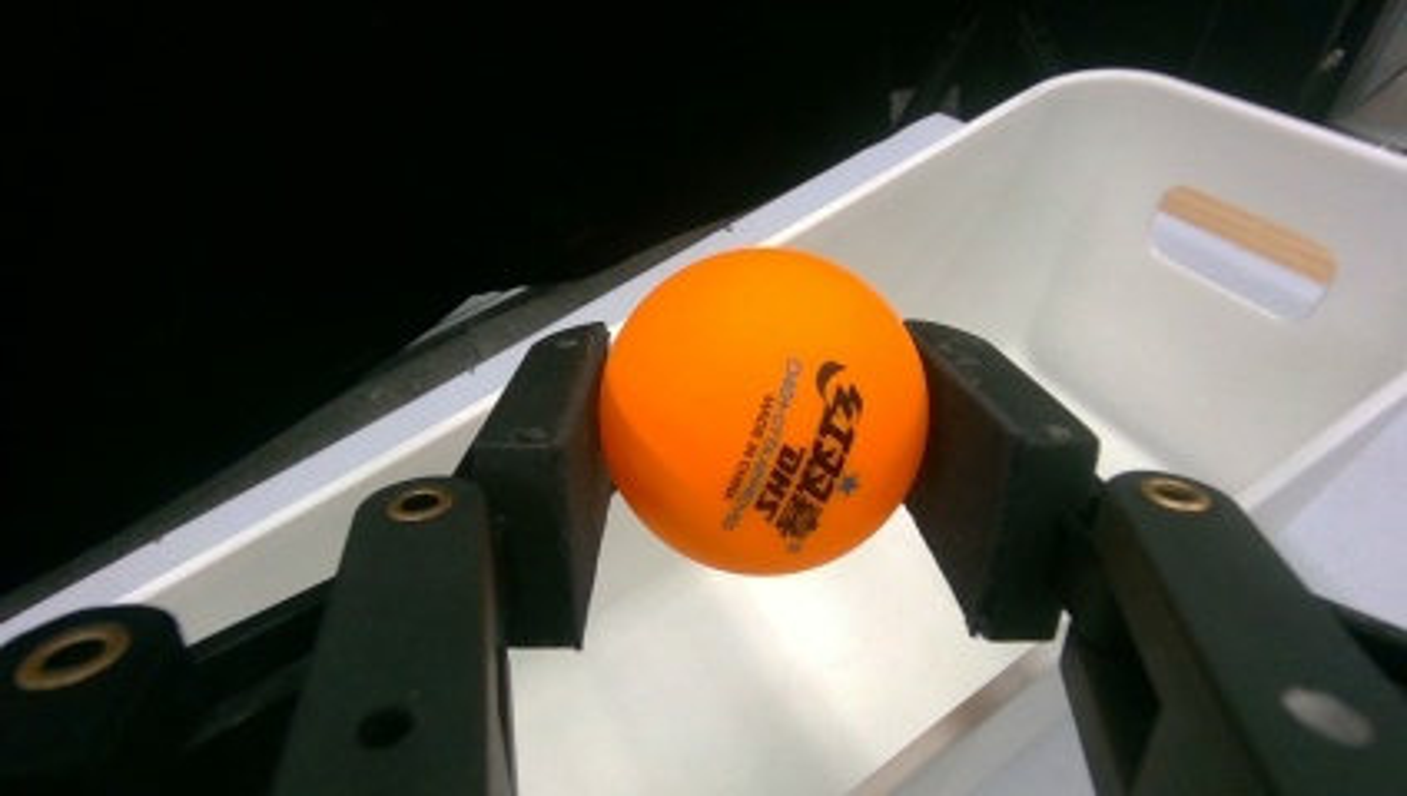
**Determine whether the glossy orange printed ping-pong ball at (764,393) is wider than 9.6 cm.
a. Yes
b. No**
b

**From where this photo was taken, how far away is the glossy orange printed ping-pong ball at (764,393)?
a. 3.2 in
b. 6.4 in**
a

